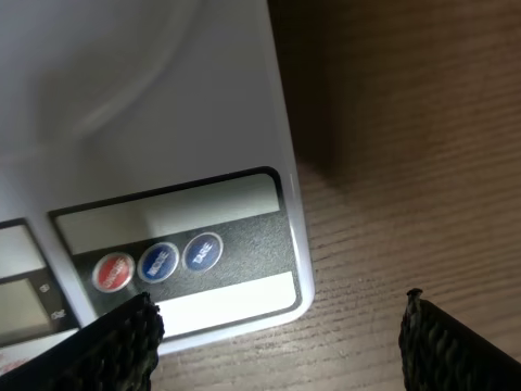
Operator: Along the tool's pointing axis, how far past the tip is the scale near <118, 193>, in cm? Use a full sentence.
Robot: The gripper's remaining advance to be level with the scale near <118, 193> is 2.0 centimeters.
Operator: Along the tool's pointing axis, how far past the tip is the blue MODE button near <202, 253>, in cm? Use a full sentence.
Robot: The gripper's remaining advance to be level with the blue MODE button near <202, 253> is 2.2 centimeters.
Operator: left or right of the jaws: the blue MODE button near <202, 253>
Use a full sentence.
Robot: Compared with the jaws, the blue MODE button near <202, 253> is off to the left.
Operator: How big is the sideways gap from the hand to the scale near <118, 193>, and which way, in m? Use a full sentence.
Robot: The left/right displacement of the scale near <118, 193> relative to the tool tip is 0.047 meters left.
